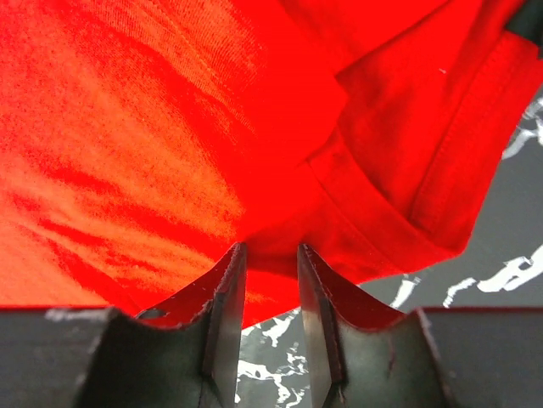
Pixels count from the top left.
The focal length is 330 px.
How far does pixel x=444, y=217 lie from the point of view of this shot (inches)? 5 inches
What's the camera's distance to pixel x=179, y=60 (inches)? 5 inches
Estimate how far from the lens pixel x=523, y=248 is. Give it in inches. 6 inches
Which has more distance from the camera: pixel x=100, y=206 or pixel x=316, y=369? pixel x=100, y=206
